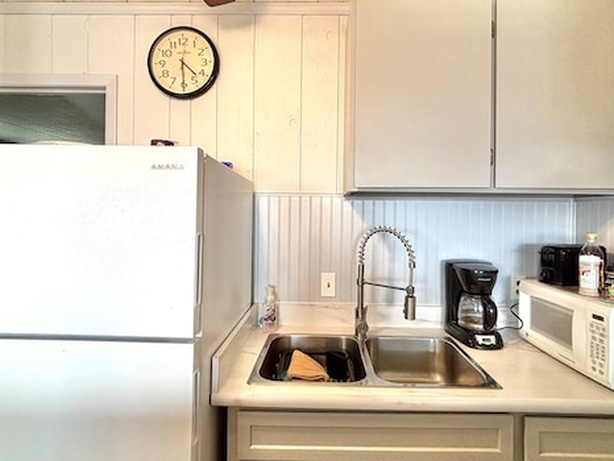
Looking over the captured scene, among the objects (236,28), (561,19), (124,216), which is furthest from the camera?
(236,28)

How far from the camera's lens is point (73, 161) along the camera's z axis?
0.83 m

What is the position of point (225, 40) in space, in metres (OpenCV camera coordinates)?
(-0.38, -0.91, 1.58)

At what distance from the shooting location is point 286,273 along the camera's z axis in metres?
1.62

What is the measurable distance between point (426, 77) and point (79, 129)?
3.71 m

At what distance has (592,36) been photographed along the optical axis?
1157 mm

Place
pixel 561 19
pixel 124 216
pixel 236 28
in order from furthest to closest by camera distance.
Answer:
pixel 236 28
pixel 561 19
pixel 124 216

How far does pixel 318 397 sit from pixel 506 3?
4.89ft

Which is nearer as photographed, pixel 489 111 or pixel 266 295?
pixel 489 111

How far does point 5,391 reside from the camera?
34.2 inches

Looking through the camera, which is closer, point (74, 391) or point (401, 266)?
point (74, 391)

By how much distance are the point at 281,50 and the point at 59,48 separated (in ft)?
3.51

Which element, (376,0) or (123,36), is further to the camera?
(123,36)

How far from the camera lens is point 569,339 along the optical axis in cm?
114

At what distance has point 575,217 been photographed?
4.99 ft

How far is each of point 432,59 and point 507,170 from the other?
1.62ft

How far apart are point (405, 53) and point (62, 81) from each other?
1.59 m

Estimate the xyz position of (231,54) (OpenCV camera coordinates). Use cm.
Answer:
(-36, -84, 158)

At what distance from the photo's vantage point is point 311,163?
160 cm

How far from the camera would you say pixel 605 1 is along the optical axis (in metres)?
1.15

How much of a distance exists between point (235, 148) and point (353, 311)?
0.96 m

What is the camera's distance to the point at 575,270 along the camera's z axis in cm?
129

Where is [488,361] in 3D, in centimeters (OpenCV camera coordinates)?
(66, 47, 121)
